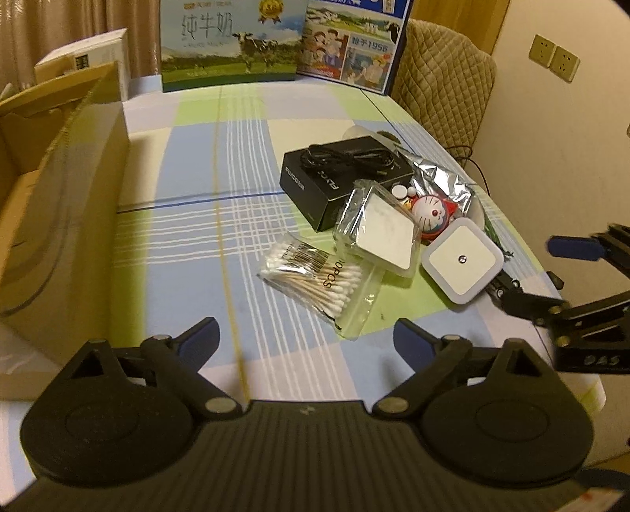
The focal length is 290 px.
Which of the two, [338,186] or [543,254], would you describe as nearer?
[338,186]

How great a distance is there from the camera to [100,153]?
0.212m

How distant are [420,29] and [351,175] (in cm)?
58.8

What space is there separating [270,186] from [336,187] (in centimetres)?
8.8

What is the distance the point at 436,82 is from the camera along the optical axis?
2.175ft

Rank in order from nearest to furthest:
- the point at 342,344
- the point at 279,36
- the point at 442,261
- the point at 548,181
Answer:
the point at 342,344 < the point at 442,261 < the point at 279,36 < the point at 548,181

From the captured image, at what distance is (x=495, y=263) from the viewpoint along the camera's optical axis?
0.224m

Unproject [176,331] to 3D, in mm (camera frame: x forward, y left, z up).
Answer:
(201, 100, -61)

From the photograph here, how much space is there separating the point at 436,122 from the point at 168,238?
821 millimetres

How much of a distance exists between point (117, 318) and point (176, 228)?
10.6cm

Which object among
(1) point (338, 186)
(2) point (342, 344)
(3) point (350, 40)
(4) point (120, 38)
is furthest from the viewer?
(3) point (350, 40)

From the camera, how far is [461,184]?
0.315m

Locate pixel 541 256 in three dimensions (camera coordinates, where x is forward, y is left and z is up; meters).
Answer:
(0.692, -0.719, -0.019)

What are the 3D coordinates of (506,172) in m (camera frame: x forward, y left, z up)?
(0.776, -0.650, 0.255)

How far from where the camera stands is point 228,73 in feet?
1.575

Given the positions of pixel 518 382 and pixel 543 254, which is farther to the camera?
pixel 543 254

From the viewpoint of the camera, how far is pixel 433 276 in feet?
0.824

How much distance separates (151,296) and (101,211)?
3.60 inches

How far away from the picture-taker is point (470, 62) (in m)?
0.639

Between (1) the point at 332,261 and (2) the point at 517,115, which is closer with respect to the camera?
(1) the point at 332,261

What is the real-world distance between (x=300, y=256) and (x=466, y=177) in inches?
13.46

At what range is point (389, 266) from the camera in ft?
0.786

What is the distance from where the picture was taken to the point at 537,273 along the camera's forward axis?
0.994 feet
